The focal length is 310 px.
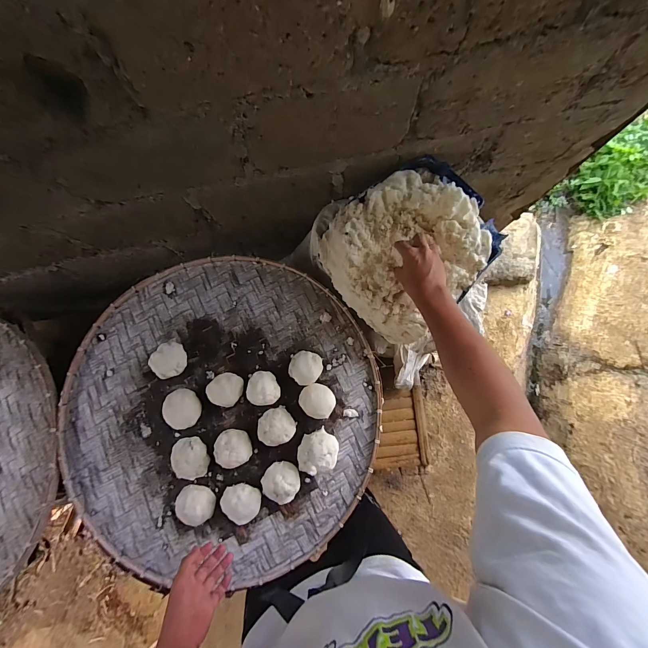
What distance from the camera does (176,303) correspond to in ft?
2.516

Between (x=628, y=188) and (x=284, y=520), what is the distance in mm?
1948

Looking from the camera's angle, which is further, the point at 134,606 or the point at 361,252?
the point at 134,606

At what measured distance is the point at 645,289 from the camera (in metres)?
1.384

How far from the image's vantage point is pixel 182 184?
0.625m

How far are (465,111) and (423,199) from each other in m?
0.160

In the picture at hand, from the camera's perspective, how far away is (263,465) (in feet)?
2.223

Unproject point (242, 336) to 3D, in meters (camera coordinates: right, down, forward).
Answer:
(-0.193, 0.031, 0.738)

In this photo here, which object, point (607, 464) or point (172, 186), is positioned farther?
point (607, 464)

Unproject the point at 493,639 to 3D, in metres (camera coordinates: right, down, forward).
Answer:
(0.098, 0.183, 0.181)

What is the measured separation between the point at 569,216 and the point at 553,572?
5.972 ft

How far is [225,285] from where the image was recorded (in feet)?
2.522

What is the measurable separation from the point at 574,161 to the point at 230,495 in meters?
1.154

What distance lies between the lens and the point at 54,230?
0.689 meters

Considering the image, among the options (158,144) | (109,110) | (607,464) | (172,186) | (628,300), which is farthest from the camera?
(628,300)

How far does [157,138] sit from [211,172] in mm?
114

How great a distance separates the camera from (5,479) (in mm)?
707

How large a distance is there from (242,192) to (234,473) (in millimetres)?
616

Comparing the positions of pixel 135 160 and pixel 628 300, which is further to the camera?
pixel 628 300

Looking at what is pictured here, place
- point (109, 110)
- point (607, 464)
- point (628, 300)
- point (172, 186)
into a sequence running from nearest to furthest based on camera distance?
point (109, 110)
point (172, 186)
point (607, 464)
point (628, 300)

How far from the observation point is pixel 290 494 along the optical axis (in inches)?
25.03

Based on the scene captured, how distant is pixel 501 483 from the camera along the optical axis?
0.270 metres

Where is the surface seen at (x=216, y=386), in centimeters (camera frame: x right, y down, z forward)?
(-23.4, 13.7, 68.4)
